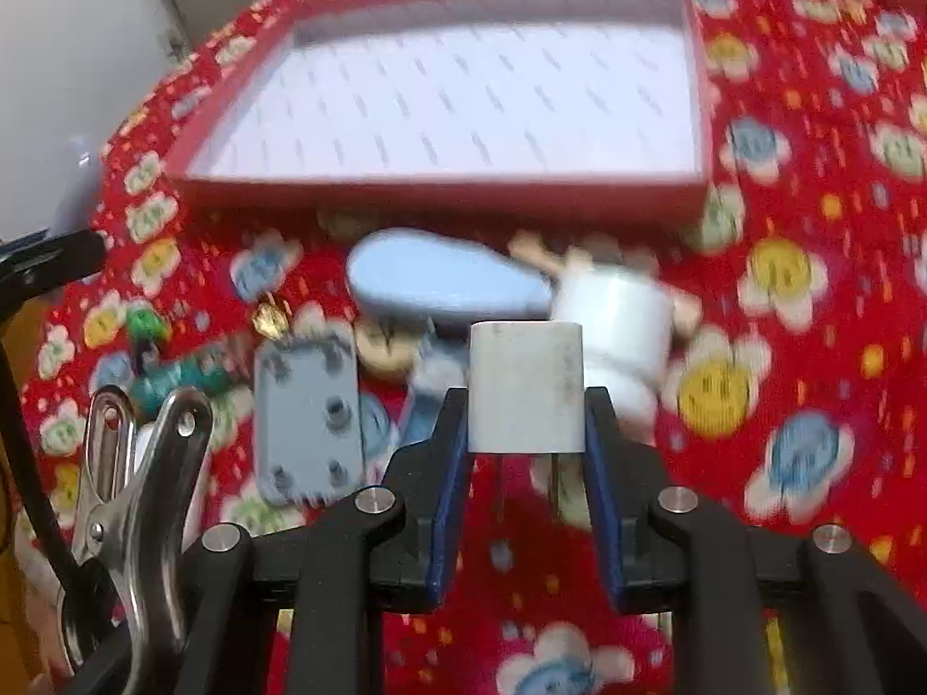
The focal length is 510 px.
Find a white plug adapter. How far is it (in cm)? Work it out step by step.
Pixel: (525, 386)
Edge pixels: (526, 321), (526, 454)
Size in pixels = 454 - 321 = 133 px
True size ≈ 2.9 cm
Distance = focal length · true size / size in pixels = 510 · 2.9 / 133 = 11.1 cm
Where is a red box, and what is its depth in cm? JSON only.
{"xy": [446, 192], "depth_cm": 20.1}
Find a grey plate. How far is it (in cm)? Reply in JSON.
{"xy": [308, 420], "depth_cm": 17.6}
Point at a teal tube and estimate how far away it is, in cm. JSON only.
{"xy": [183, 374], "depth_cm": 18.9}
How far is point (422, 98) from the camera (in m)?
0.271
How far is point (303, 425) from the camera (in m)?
0.175
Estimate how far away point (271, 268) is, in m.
0.224
